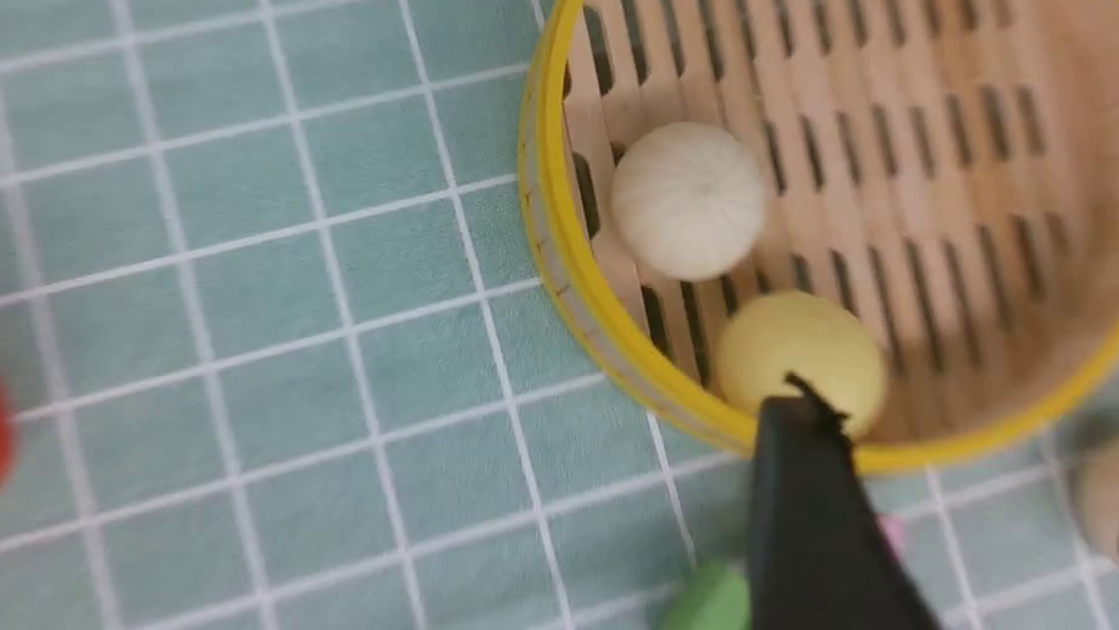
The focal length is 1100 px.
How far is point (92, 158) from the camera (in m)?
0.379
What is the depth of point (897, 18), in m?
0.399
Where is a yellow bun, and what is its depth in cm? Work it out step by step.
Location: (790, 335)
Edge pixels: (719, 339), (887, 379)
Size in pixels = sqrt((887 - 719)**2 + (379 - 339)**2) = 173 px
Actual size ~ 5.1 cm
Depth = focal length * actual size / size in pixels = 1100 * 5.1 / 173 = 32.4 cm
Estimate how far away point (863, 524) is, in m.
0.091
